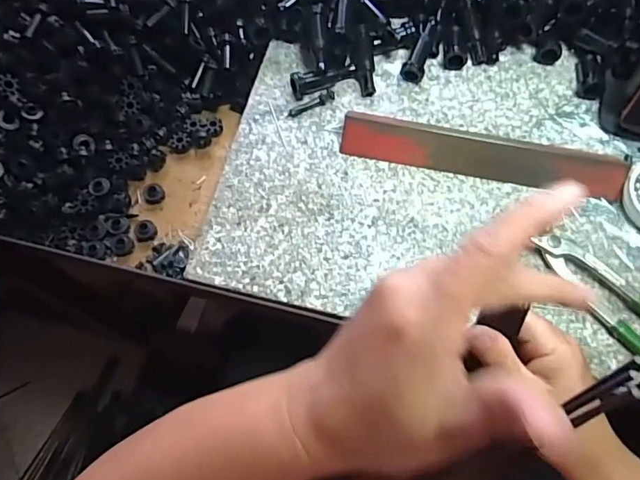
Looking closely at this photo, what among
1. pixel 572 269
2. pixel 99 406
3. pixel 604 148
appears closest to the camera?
pixel 572 269

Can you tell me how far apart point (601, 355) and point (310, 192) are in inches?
11.14

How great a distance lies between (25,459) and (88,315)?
0.35m

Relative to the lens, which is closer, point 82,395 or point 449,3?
point 449,3

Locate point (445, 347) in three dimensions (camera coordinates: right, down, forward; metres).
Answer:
(0.045, 0.039, 0.173)

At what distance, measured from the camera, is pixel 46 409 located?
3.755 feet

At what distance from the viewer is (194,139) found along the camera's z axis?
0.49 m

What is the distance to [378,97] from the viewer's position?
1.602 ft

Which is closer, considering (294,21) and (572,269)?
(572,269)

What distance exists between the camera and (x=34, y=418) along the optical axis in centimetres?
114.1

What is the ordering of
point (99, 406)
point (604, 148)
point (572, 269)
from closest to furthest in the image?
point (572, 269), point (604, 148), point (99, 406)

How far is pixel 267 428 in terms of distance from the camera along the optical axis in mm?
223

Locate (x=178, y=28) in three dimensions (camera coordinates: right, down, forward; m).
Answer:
(-0.142, -0.214, 0.486)

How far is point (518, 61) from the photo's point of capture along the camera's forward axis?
0.51 m

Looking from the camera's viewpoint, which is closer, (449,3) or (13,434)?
(449,3)

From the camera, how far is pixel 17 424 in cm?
113.5

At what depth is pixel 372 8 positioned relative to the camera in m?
0.48

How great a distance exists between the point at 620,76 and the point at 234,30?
0.40 metres

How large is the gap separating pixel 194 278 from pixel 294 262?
0.285 feet

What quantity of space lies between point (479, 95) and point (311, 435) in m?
0.40

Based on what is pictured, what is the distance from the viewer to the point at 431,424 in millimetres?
176

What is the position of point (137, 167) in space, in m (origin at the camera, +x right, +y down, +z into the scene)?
(-0.175, -0.070, 0.465)

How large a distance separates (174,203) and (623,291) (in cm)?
40.9
